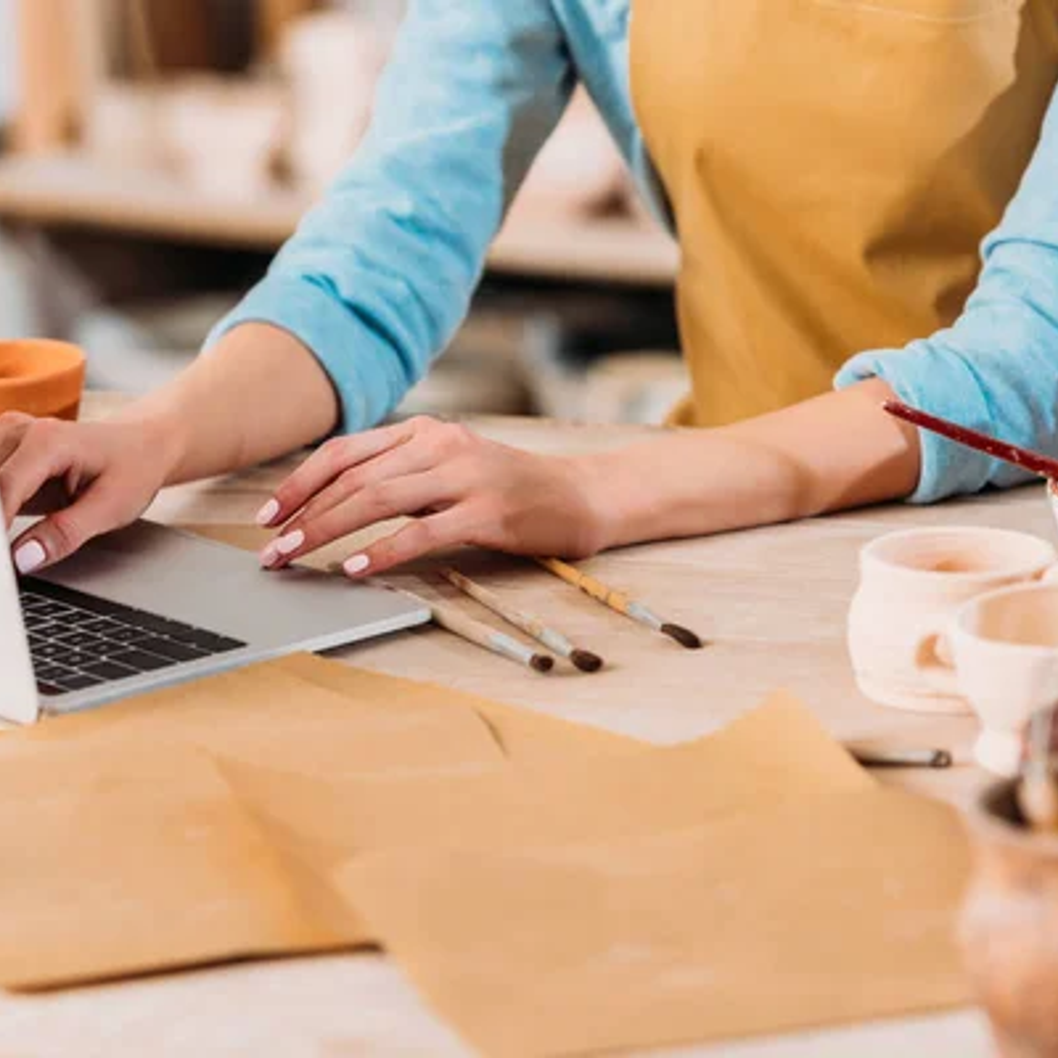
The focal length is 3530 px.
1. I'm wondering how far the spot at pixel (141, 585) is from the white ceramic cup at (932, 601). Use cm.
42.7
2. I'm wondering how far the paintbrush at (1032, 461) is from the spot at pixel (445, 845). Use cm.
37.4
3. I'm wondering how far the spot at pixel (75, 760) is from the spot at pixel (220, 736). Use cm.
6.7
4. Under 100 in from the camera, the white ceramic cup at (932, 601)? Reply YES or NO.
YES
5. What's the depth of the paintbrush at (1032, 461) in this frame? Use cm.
165.6
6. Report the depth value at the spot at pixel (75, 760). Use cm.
154.2
